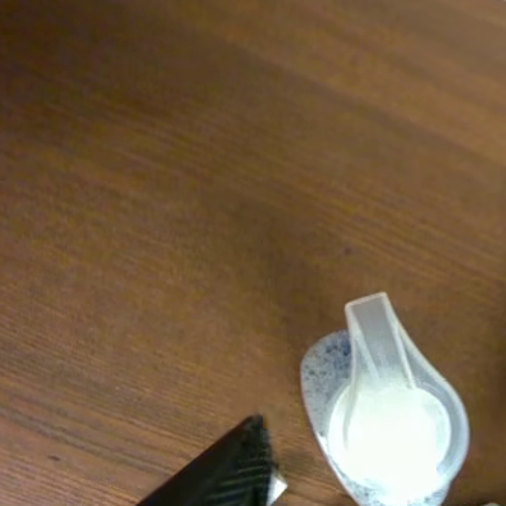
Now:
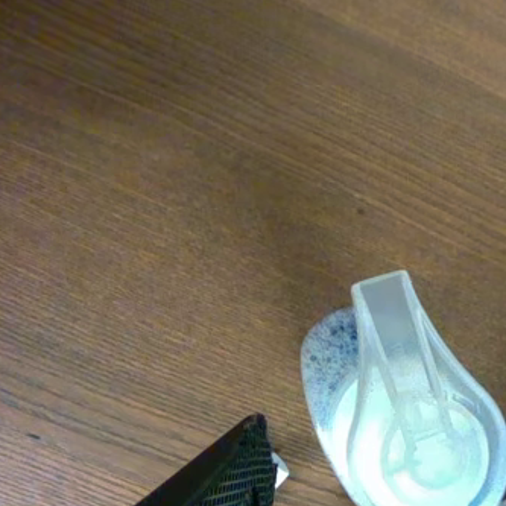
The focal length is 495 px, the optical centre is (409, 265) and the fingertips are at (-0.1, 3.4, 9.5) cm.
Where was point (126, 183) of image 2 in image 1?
[141, 230]
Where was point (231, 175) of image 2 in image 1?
[233, 222]
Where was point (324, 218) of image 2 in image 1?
[315, 257]
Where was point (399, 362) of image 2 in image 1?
[385, 370]
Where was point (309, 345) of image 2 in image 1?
[307, 362]
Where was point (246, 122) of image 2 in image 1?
[246, 175]
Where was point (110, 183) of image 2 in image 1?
[126, 230]
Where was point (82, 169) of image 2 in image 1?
[103, 218]
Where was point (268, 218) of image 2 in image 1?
[266, 258]
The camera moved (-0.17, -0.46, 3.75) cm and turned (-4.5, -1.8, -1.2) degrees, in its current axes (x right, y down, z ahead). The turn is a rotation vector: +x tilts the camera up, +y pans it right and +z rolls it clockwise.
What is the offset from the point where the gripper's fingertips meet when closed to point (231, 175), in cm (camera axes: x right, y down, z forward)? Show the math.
Match in image 1: (233, 222)
Lens distortion: small
Without the rotation = (233, 222) rotated by (4.5, 1.8, 1.2) degrees = (250, 180)
Shift in x = 250 - 231 = 19 px
Pixels from centre = 250 - 409 = -159 px
Depth = (focal length · move right - pixels from centre · move ahead) / shift = (495 · (-0.17) - (-159) · 3.75) / 19 = (-84.15 - (-596.25)) / 19 = 512.1 / 19 = 27.0 cm
Right of the camera = (x - centre x) · depth / focal length = (231 - 409) · 27.0 / 495 = -9.7 cm
Down from the camera = (y - centre y) · depth / focal length = (175 - 265) · 27.0 / 495 = -4.9 cm
From the fingertips = (right, down, depth) - fingertips = (-9.7, -4.9, 27.0) - (-0.1, 3.4, 9.5) = (-9.6, -8.3, 17.5) cm
Between the fingers? no
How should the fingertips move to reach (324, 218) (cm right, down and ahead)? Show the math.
Match in image 1: (315, 257)
Lens distortion: small
Without the rotation = (315, 257) rotated by (4.5, 1.8, 1.2) degrees = (331, 216)
Shift in x = 331 - 324 = 7 px, too small to triangulate
Depth by eye ≈ 27.9 cm
Right of the camera = (x - centre x) · depth / focal length = (324 - 409) · 27.9 / 495 = -4.8 cm
Down from the camera = (y - centre y) · depth / focal length = (218 - 265) · 27.9 / 495 = -2.6 cm
From the fingertips = (right, down, depth) - fingertips = (-4.8, -2.6, 27.9) - (-0.1, 3.4, 9.5) = (-4.7, -6.0, 18.4) cm
Between the fingers? no
